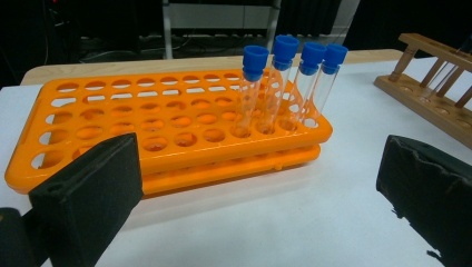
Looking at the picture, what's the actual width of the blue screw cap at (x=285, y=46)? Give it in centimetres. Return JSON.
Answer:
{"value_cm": 1.5}
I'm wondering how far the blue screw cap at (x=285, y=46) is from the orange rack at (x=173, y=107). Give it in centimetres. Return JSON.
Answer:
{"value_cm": 11.6}
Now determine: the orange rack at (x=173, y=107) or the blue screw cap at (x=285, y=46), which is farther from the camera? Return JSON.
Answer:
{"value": "orange rack"}
